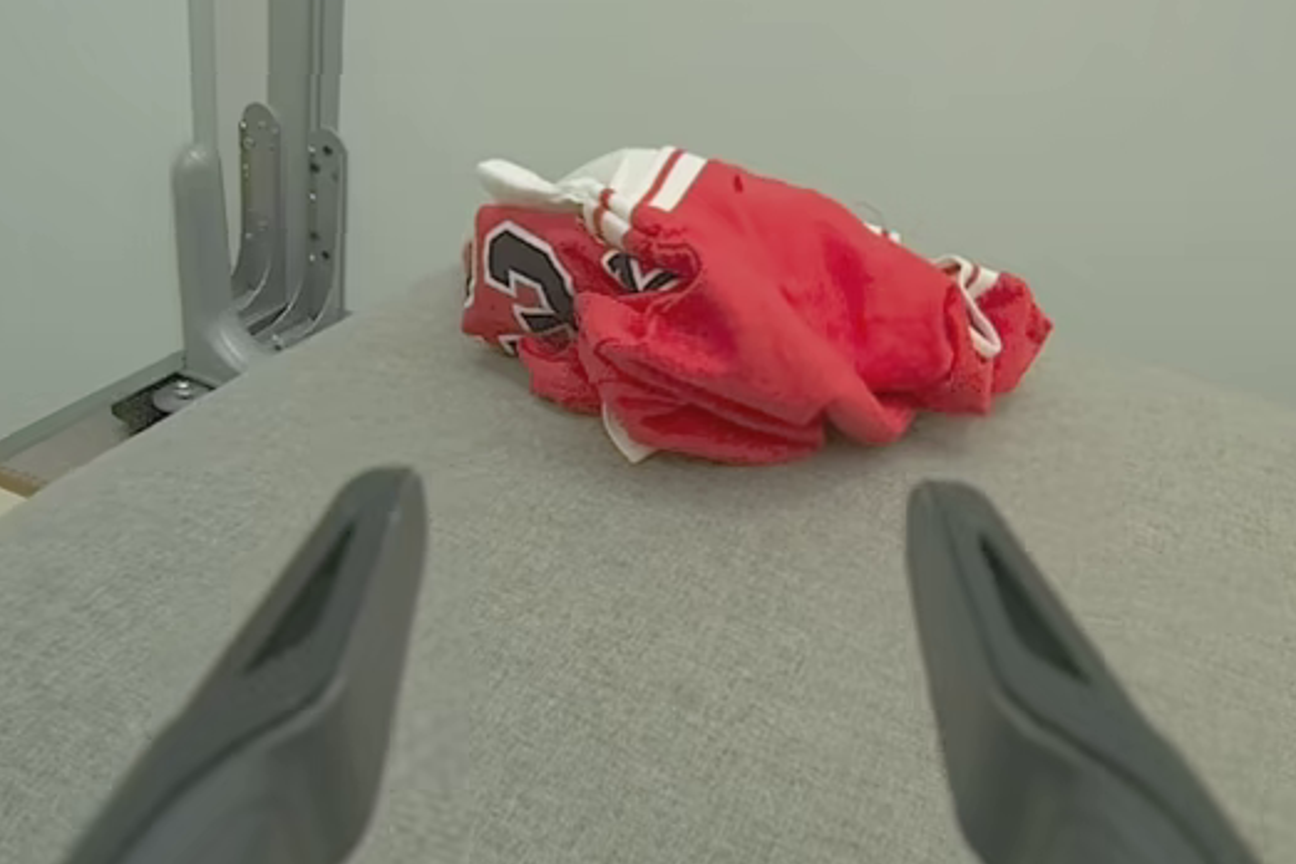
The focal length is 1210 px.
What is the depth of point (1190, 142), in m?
0.662
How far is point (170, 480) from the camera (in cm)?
34.1
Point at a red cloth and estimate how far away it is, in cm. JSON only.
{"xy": [711, 314], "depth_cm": 32.9}
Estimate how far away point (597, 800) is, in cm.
26.3
